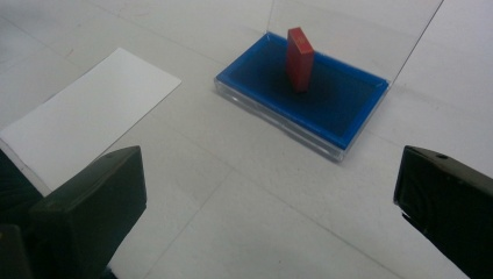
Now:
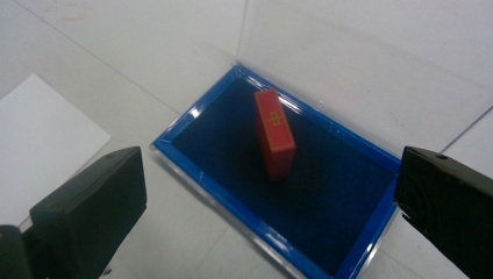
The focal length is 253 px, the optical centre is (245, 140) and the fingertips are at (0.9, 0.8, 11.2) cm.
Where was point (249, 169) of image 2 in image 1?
[282, 86]
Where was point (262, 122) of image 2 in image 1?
[294, 43]
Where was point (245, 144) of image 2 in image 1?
[278, 75]
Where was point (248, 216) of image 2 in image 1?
[283, 110]
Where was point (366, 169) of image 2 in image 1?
[358, 84]
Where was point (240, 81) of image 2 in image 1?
[270, 43]
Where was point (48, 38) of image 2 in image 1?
[125, 27]
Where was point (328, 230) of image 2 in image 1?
[335, 115]
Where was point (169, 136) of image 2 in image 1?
[226, 73]
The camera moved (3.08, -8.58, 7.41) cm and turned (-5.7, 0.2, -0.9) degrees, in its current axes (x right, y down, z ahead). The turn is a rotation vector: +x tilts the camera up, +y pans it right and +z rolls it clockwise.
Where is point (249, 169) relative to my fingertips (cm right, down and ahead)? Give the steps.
Same point in image 1: (282, 86)
Lens distortion: small
With the camera's turn undone = (282, 86) rotated by (5.7, -0.2, 0.9) degrees = (283, 60)
Shift in y = 60 - 169 = -109 px
Pixels from centre = 60 - 140 = -80 px
Depth = (focal length * move down - pixels from centre * move ahead) / shift = (253 * (-8.58) - (-80) * 7.41) / (-109) = (-2170.74 - (-592.8)) / (-109) = -1577.94 / (-109) = 14.5 cm
Right of the camera = (x - centre x) * depth / focal length = (249 - 245) * 14.5 / 253 = 0.2 cm
Down from the camera = (y - centre y) * depth / focal length = (169 - 140) * 14.5 / 253 = 1.7 cm
Offset = (right, down, depth) - fingertips = (0.2, 1.7, 14.5) - (0.9, 0.8, 11.2) = (-0.7, 0.9, 3.3) cm
Is that point where the fingertips would close? no
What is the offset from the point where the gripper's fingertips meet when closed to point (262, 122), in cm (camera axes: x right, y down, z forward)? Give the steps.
Same point in image 1: (294, 43)
Lens distortion: small
With the camera's turn undone = (294, 43) rotated by (5.7, -0.2, 0.9) degrees = (297, 14)
Shift in y = 14 - 122 = -108 px
Pixels from centre = 14 - 140 = -126 px
Depth = (focal length * move down - pixels from centre * move ahead) / shift = (253 * (-8.58) - (-126) * 7.41) / (-108) = (-2170.74 - (-933.66)) / (-108) = -1237.08 / (-108) = 11.5 cm
Right of the camera = (x - centre x) * depth / focal length = (262 - 245) * 11.5 / 253 = 0.8 cm
Down from the camera = (y - centre y) * depth / focal length = (122 - 140) * 11.5 / 253 = -0.8 cm
Offset = (right, down, depth) - fingertips = (0.8, -0.8, 11.5) - (0.9, 0.8, 11.2) = (-0.1, -1.6, 0.3) cm
Is that point where the fingertips would close? maybe
